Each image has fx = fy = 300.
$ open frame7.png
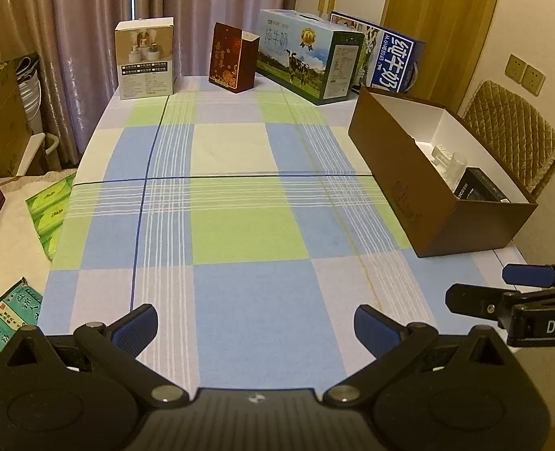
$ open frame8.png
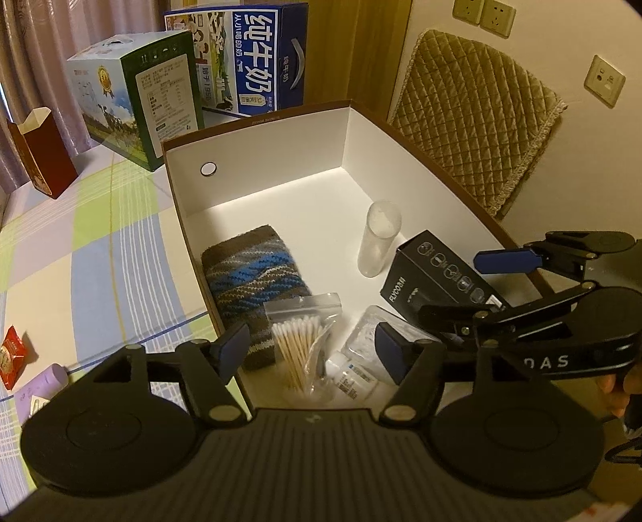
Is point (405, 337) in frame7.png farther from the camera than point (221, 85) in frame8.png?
nope
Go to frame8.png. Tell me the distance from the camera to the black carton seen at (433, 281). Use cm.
23.4 cm
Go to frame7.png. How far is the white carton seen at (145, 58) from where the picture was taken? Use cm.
54.1 cm
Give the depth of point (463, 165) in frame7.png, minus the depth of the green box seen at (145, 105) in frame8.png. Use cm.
15.8 cm
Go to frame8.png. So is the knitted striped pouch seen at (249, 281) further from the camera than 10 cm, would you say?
yep
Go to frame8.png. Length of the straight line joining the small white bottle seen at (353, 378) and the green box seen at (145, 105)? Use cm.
42.0 cm
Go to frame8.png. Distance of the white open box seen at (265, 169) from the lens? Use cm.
36.5 cm
